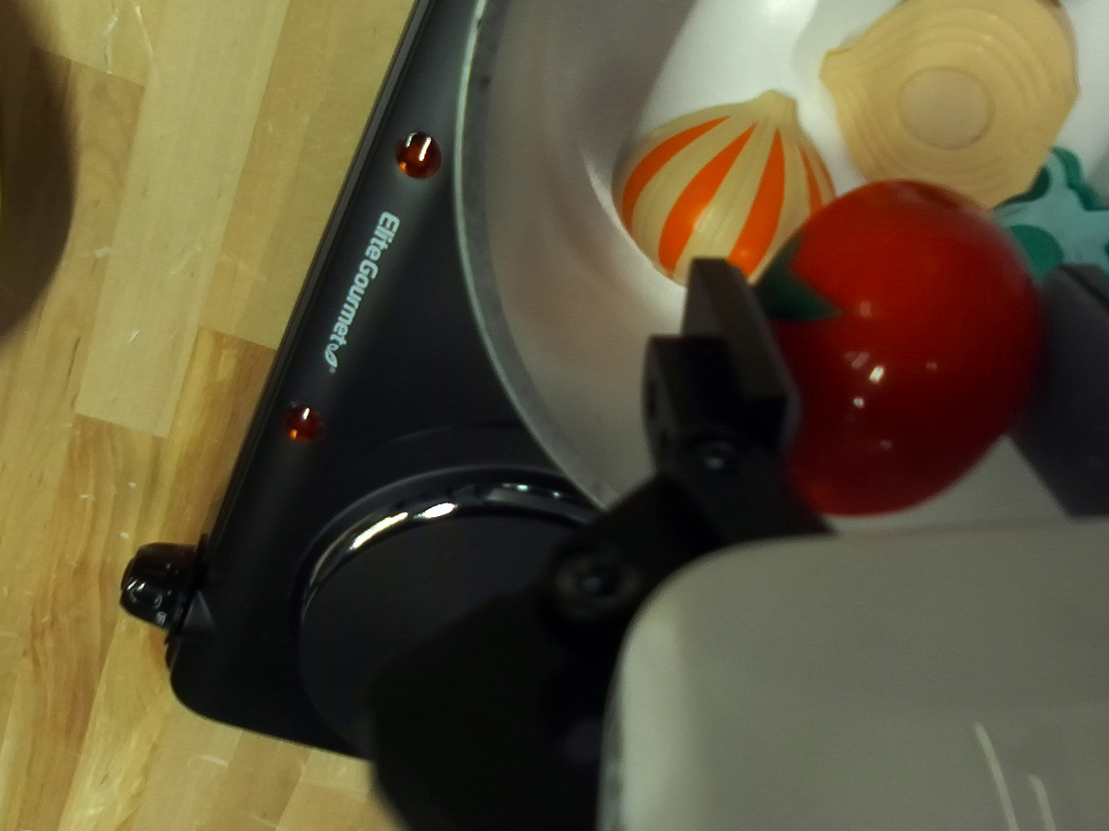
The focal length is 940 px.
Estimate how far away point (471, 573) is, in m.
0.310
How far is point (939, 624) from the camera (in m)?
0.070
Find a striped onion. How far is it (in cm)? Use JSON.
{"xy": [716, 202], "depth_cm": 21.1}
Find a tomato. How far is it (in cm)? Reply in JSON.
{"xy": [910, 344], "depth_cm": 13.9}
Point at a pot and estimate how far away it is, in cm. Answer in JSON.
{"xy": [556, 282], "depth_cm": 19.6}
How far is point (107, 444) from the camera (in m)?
0.369
